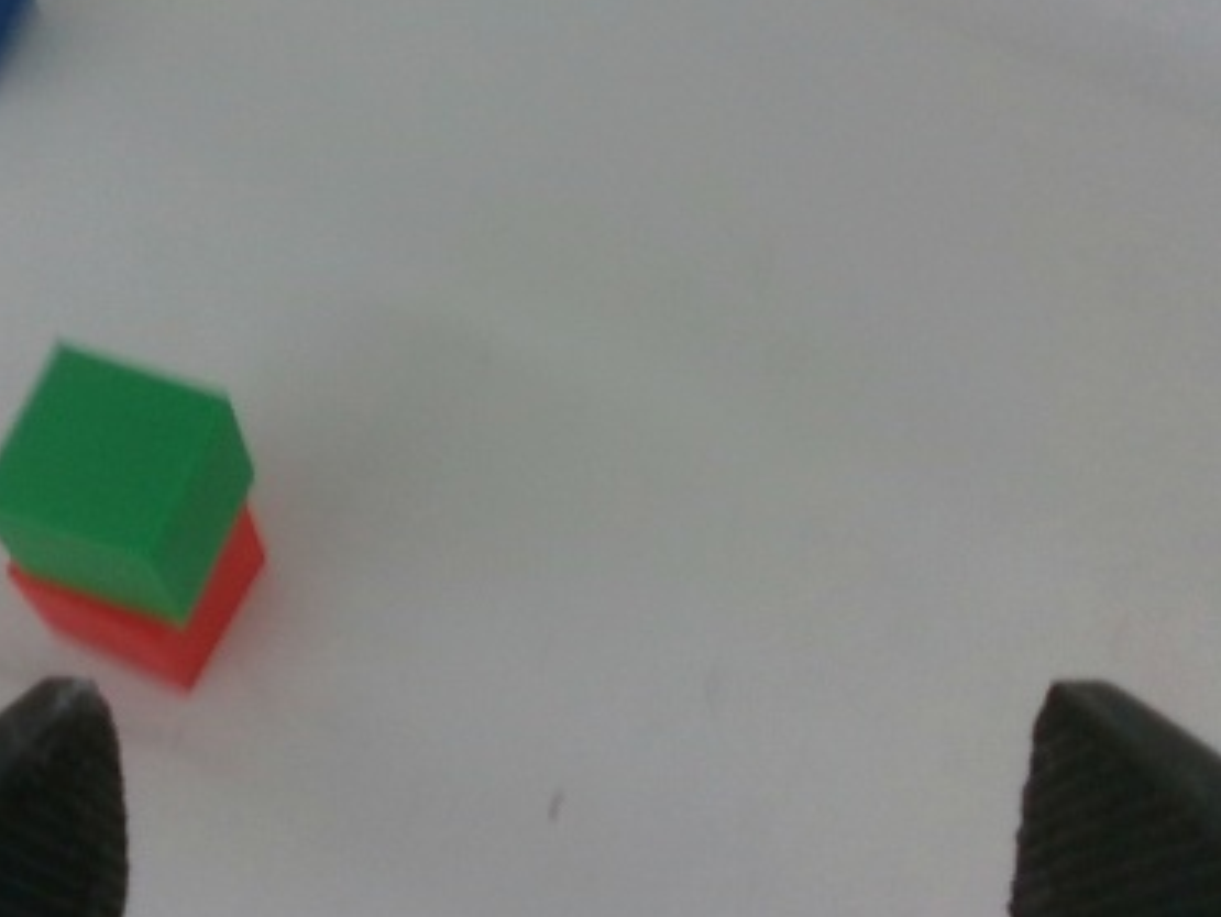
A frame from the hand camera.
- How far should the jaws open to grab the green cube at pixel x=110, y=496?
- About 6.4 centimetres.
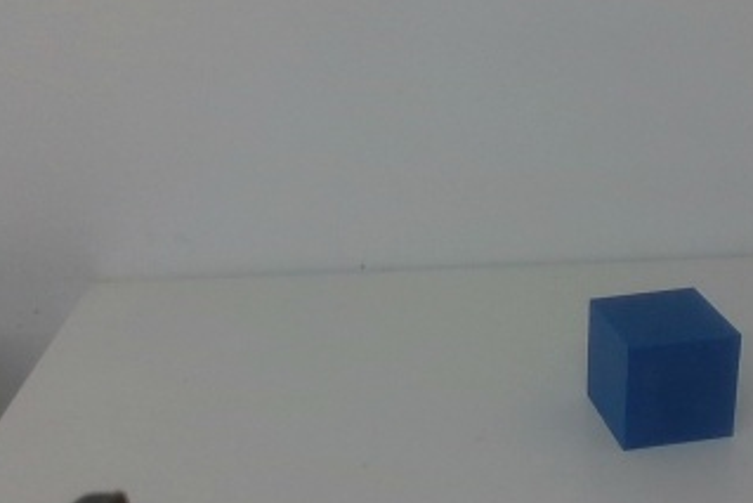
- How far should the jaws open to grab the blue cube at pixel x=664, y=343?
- About 6.7 centimetres.
